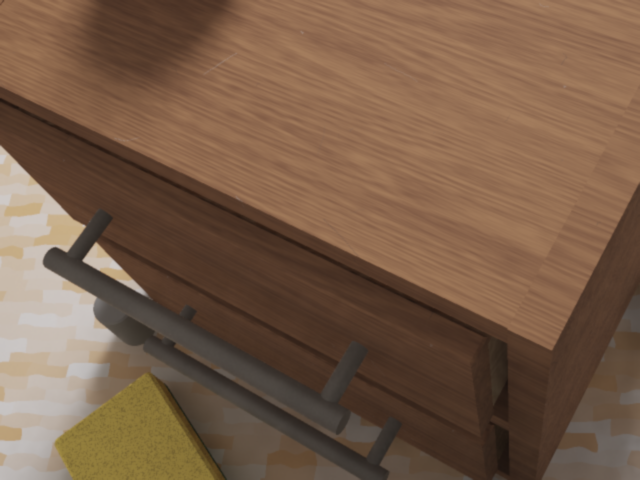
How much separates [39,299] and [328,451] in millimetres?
268

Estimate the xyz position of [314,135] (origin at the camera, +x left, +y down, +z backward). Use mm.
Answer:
(2, -38, -318)

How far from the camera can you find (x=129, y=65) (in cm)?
35.0

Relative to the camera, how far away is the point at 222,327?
511mm

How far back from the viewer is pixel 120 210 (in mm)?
381

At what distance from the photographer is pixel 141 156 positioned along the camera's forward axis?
1.095 ft

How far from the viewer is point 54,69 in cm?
35.7

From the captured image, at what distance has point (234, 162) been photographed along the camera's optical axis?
320mm

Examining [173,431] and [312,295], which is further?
[173,431]

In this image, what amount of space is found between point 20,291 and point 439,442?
0.334 m

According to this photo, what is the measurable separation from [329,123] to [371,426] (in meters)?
0.265

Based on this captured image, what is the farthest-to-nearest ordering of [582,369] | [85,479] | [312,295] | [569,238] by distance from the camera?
[85,479]
[582,369]
[312,295]
[569,238]

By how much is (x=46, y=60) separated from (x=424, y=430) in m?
0.250

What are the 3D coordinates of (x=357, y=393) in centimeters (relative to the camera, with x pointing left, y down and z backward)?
(-1.9, 8.0, -45.3)

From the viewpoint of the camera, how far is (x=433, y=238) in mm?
291

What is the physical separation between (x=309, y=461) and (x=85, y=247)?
0.694 feet

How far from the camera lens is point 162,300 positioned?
551mm

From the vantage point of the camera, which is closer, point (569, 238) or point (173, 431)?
point (569, 238)

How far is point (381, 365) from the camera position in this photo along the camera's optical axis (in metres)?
0.362

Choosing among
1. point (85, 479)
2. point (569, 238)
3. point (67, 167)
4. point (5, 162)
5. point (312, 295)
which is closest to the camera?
point (569, 238)

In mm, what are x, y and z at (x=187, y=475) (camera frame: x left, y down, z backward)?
(77, 138, -510)

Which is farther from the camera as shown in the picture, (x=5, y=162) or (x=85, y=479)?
(x=5, y=162)

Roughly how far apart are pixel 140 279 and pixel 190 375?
0.072 meters
